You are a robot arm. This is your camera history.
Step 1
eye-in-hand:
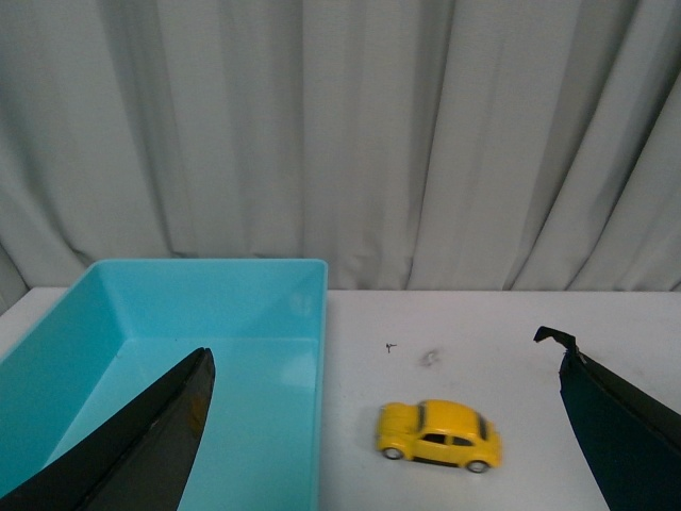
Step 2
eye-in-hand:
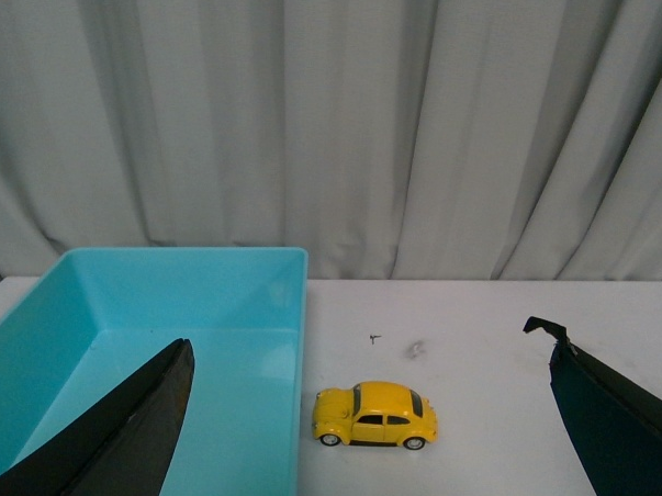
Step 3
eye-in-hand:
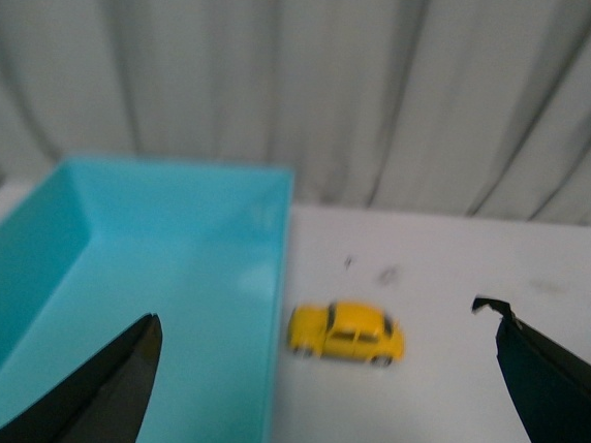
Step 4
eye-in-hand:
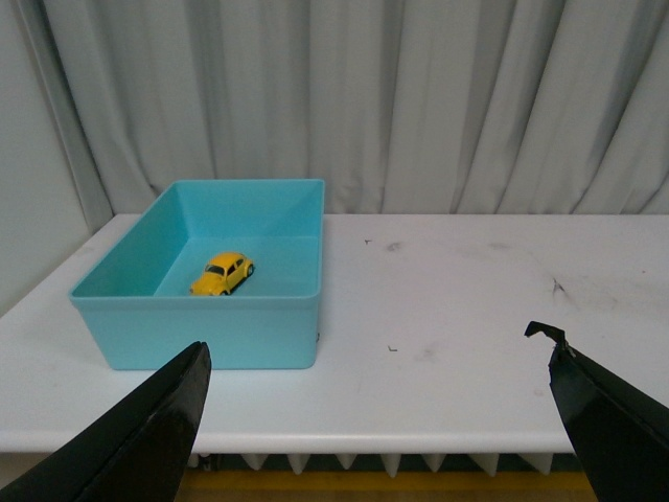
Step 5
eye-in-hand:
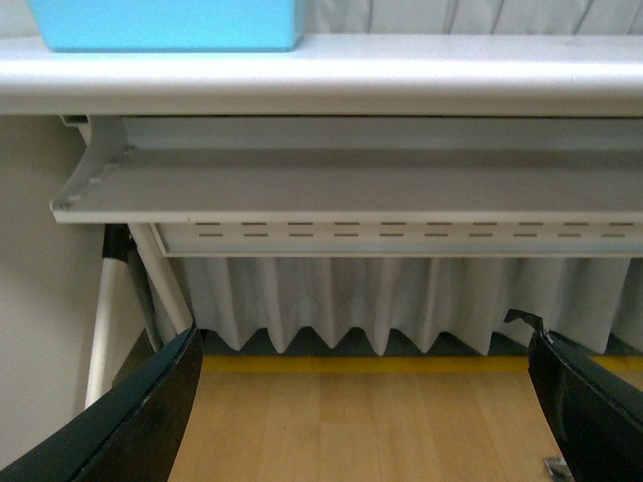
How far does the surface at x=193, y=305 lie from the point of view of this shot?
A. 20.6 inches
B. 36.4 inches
B.
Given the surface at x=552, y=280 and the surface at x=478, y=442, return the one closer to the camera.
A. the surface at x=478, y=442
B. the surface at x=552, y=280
A.
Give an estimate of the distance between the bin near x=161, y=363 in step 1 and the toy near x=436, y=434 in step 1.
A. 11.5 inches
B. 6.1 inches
A.
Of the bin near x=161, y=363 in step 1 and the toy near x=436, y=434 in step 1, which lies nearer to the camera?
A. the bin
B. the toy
B.
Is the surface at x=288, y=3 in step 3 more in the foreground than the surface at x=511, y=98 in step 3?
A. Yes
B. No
A.
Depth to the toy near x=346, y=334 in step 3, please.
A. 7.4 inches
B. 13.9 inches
B.
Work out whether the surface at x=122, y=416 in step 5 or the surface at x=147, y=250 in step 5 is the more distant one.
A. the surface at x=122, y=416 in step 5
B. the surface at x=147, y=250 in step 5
B.
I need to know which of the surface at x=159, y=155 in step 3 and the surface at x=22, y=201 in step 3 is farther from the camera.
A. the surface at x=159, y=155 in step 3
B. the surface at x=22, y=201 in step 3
A.
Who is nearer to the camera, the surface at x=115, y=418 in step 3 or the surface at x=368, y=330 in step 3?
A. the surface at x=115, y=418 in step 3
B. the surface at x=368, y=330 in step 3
A.
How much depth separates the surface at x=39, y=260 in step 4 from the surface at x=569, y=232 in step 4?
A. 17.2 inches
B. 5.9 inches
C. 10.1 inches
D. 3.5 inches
B.
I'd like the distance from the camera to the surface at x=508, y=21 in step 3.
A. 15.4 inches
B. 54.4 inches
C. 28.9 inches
A.
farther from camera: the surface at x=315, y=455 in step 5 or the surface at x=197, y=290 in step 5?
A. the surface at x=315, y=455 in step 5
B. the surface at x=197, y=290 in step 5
B.
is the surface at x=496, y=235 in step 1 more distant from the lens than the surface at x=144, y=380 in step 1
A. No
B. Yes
B.
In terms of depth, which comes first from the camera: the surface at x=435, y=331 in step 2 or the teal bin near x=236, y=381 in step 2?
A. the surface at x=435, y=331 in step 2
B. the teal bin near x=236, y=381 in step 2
B.
